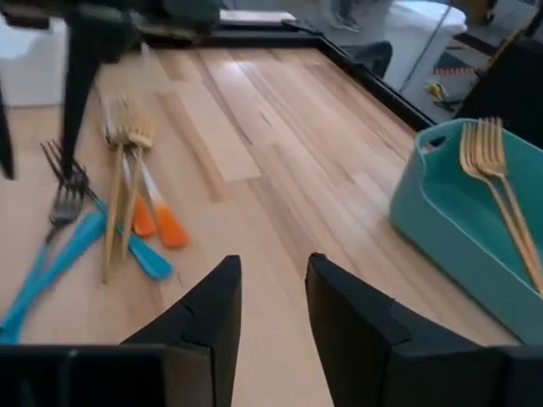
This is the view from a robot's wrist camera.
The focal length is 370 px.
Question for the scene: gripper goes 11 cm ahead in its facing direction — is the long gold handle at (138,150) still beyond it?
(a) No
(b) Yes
b
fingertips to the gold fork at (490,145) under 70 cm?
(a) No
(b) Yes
b
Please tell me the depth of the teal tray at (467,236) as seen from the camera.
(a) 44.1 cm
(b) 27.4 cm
b
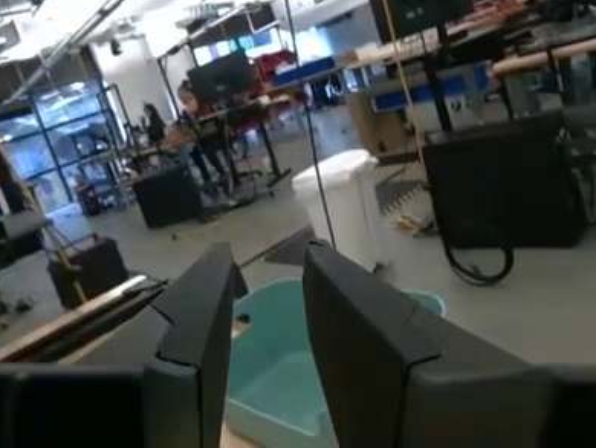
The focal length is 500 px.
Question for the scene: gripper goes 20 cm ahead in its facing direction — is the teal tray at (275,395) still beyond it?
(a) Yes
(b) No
a
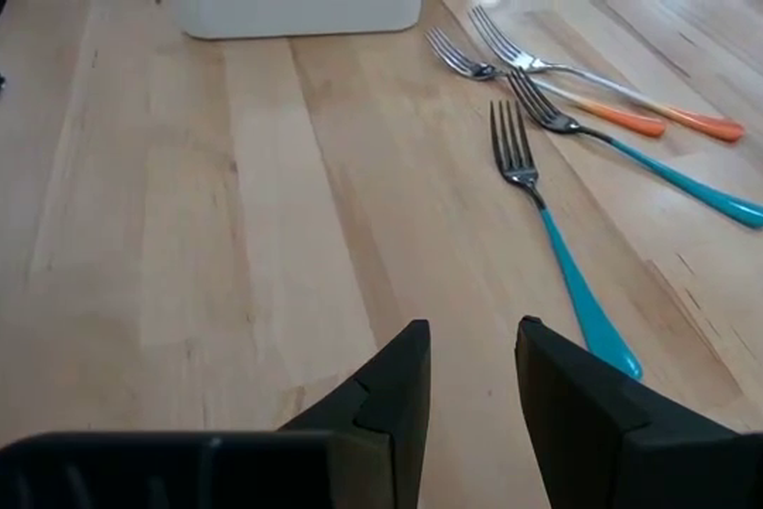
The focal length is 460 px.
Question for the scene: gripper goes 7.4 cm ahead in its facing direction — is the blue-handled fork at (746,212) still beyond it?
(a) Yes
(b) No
a
